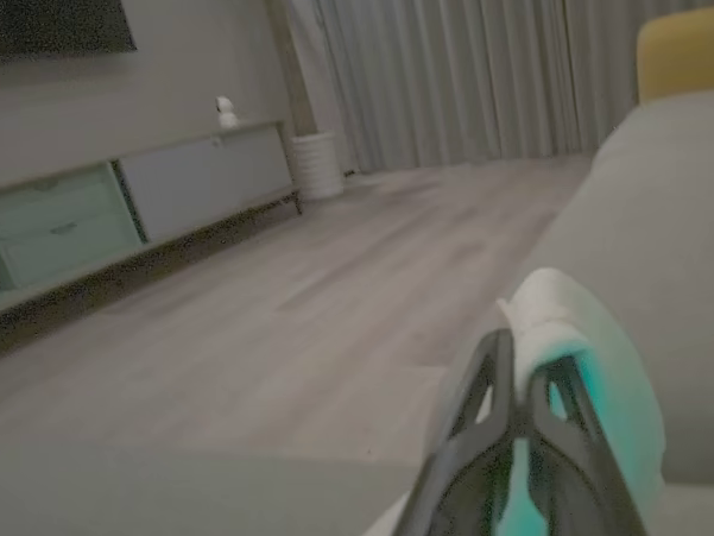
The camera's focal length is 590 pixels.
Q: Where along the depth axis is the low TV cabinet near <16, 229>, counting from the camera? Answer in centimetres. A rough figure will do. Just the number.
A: 208
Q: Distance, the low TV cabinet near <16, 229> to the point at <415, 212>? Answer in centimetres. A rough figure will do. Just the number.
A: 142
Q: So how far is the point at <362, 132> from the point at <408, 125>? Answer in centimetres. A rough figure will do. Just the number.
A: 32
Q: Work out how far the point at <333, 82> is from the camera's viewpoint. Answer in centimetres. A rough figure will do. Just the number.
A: 392
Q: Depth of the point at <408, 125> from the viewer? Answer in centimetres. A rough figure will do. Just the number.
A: 379
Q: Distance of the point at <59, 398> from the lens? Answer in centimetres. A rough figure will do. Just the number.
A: 163
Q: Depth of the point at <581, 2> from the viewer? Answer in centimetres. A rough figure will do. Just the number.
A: 302
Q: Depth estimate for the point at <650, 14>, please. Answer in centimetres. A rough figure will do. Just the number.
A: 286
